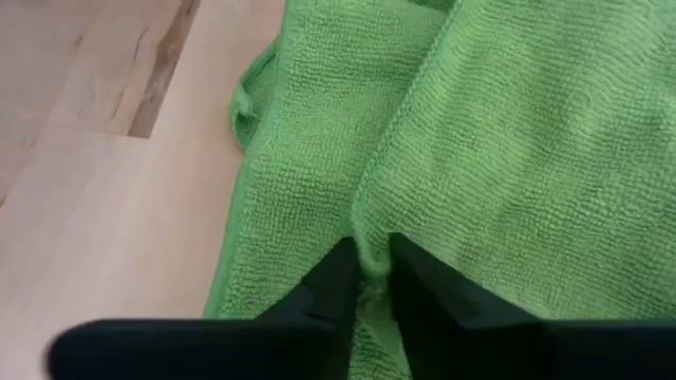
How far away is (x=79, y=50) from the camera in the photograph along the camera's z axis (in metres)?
0.144

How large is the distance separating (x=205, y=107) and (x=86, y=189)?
0.173ft

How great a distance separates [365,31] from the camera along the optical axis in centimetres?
11.9

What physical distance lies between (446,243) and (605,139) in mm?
63

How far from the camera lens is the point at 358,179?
10.8cm

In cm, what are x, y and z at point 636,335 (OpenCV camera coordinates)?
(3.0, 1.4, 3.5)

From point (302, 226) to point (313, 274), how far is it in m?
0.035

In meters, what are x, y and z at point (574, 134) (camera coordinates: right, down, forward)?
(0.076, -0.019, 0.110)

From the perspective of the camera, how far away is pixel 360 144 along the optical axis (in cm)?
11.2

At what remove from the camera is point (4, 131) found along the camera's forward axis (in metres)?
0.129

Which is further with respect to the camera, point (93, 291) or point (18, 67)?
point (18, 67)

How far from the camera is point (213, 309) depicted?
0.348ft

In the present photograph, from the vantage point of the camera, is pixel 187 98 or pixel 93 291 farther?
pixel 187 98

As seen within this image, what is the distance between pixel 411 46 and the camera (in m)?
0.118

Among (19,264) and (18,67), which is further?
(18,67)

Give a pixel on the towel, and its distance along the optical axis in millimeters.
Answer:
(364, 248), 98 millimeters

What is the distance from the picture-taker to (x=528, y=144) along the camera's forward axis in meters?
0.113

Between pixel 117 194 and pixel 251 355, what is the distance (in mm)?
115
